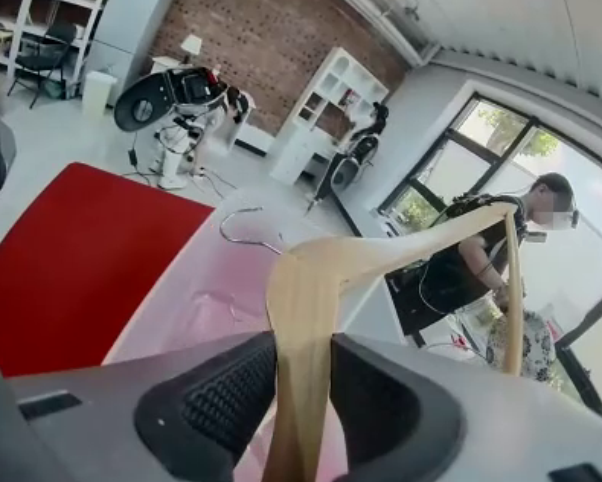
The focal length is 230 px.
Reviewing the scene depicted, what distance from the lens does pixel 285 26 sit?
96.08 inches

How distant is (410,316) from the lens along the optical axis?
1.080 metres

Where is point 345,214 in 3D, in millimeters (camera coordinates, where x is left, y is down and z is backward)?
(-746, -447, -3833)

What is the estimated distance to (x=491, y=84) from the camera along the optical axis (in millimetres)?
1997

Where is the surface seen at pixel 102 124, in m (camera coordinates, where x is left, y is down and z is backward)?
(2.159, -1.211, -1.875)

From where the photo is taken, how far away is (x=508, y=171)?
2.049 metres

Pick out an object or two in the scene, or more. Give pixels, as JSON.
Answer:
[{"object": "thin bare-metal hook", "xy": [244, 241]}]

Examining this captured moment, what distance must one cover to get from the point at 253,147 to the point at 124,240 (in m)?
3.625

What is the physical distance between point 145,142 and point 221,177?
3.121 ft

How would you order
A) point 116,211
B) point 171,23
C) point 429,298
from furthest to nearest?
point 171,23, point 429,298, point 116,211

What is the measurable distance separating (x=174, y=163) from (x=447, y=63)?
384.9 cm

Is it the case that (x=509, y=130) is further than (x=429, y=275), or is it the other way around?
(x=509, y=130)

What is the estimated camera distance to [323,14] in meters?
2.396

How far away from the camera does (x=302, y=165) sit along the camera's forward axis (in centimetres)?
330.8

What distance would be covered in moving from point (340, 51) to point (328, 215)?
243.3cm

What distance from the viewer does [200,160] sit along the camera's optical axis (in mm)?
2540

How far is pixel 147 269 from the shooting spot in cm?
39.4

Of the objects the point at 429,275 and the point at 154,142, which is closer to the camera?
the point at 429,275
